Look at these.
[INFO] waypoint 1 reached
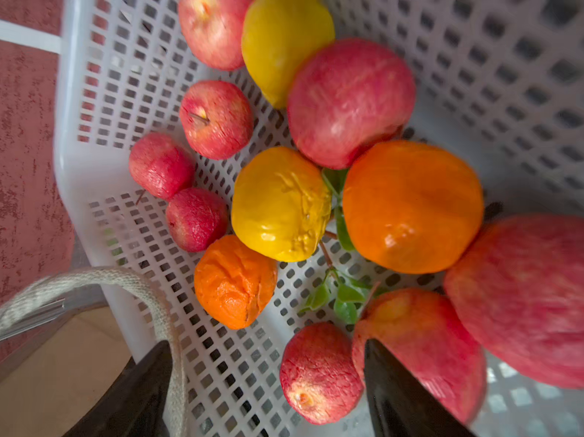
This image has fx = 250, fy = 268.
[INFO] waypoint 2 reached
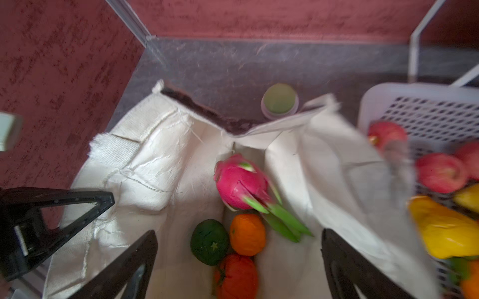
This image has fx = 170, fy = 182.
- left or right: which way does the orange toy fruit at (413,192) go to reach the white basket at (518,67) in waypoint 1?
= right
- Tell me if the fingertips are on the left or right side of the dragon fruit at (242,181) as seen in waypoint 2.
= left
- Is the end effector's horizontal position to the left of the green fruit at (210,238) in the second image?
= No.
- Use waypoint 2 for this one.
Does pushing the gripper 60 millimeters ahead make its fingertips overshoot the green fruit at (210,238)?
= No.
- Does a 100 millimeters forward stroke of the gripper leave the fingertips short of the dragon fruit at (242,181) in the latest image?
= Yes.
